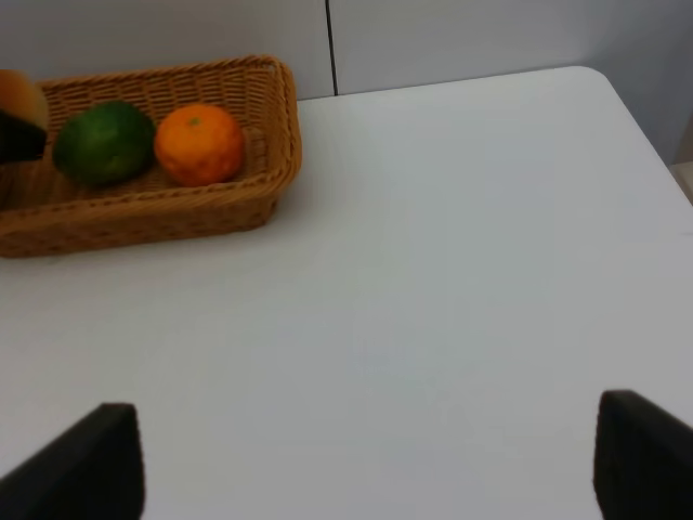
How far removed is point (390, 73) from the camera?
2.229ft

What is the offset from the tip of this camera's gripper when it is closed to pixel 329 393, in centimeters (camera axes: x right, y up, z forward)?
(-1.5, -5.6, 31.5)

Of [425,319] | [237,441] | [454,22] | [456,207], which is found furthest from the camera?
[454,22]

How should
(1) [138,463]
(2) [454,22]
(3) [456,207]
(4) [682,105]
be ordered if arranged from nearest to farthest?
1. (1) [138,463]
2. (3) [456,207]
3. (2) [454,22]
4. (4) [682,105]

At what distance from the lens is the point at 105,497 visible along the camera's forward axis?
0.10 meters

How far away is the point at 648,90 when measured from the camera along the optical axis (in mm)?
722

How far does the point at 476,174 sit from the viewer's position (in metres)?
0.58

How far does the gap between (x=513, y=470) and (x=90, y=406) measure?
0.28 meters

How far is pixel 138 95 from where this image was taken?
2.080ft

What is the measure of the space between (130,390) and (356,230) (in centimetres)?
21.6

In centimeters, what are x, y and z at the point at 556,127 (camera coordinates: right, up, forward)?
(19.9, 12.9, 61.9)

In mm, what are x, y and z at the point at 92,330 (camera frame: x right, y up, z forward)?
(-189, -50, 493)

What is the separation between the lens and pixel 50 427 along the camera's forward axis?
437mm

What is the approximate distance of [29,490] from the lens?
88mm

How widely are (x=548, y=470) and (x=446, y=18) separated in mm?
442

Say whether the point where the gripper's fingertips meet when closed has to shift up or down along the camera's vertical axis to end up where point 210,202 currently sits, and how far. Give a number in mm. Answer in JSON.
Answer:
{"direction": "up", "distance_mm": 77}

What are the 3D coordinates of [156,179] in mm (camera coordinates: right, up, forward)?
(-170, 77, 592)

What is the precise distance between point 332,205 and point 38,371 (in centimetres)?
26.4

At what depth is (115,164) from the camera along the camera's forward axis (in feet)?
1.85

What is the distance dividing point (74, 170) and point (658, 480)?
551 millimetres

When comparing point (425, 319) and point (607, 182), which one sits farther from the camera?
point (607, 182)

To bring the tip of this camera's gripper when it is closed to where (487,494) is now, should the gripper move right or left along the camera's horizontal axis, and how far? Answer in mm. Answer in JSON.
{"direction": "right", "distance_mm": 78}

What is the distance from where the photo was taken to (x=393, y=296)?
490mm

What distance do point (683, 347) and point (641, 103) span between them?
0.40m

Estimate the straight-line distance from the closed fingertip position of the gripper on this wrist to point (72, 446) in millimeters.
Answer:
50

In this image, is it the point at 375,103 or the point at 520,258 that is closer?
the point at 520,258

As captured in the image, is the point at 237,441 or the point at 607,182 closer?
the point at 237,441
